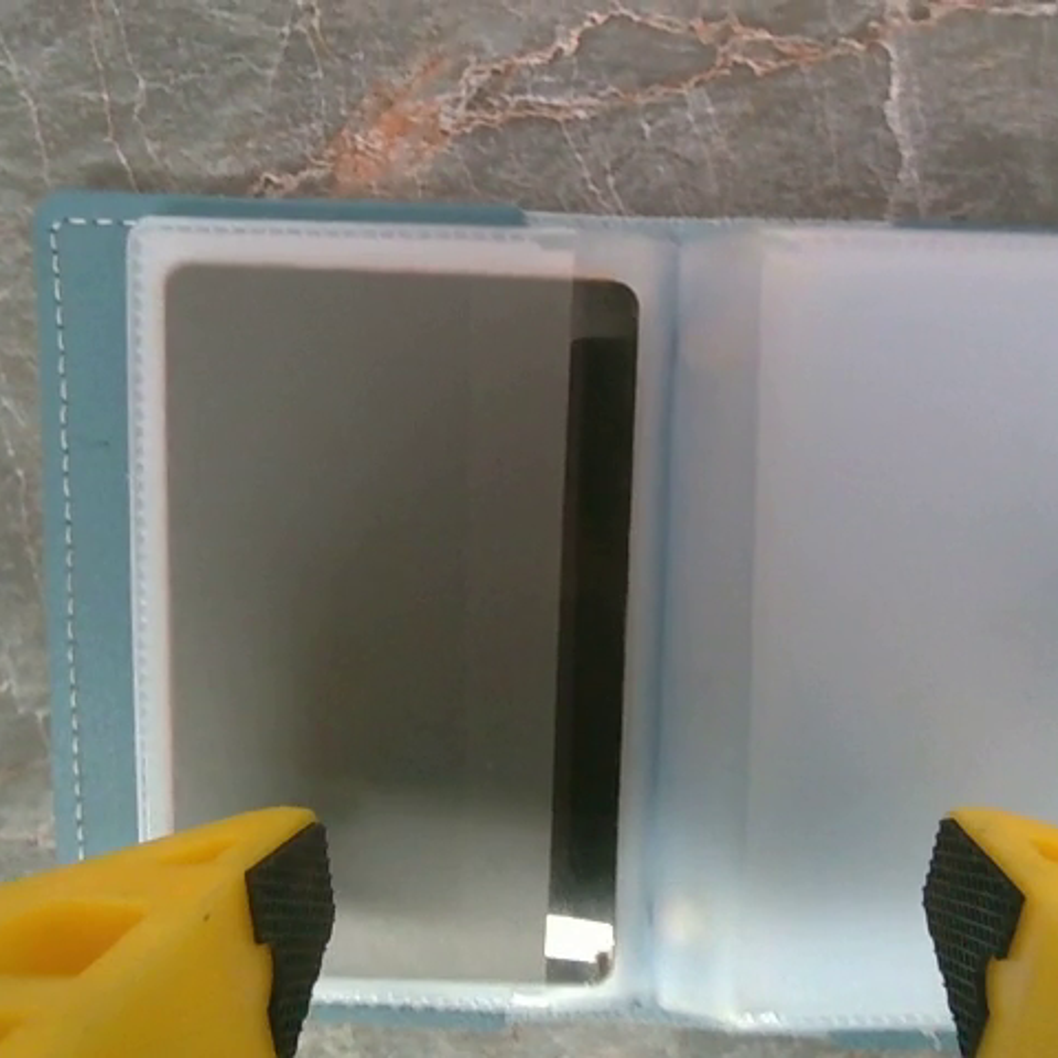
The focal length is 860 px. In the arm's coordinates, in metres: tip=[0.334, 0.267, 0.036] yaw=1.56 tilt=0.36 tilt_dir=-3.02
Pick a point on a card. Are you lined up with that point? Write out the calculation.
Card: at (362, 620)
Spot straight below the gripper: (631, 803)
Offset right in the picture ≈ -0.032 m
Offset up in the picture ≈ 0.023 m
Picture right, in the arm's axes = (cos(yaw), sin(yaw)) = (cos(1.56), sin(1.56)) = (0.011, 1.000)
Picture up, in the arm's axes = (-sin(yaw), cos(yaw)) = (-1.000, 0.011)
Move = offset right * picture right + offset up * picture up = -0.032 * (0.011, 1.000) + 0.023 * (-1.000, 0.011) = (-0.023, -0.032) m
Goal = tip + move = (0.334, 0.267) + (-0.023, -0.032) = (0.311, 0.235) m
Distance to move = sqrt((-0.023)^2 + (-0.032)^2) = 0.039 m
Lined up (within 0.02 m)? 0.039 >= 0.02, so no
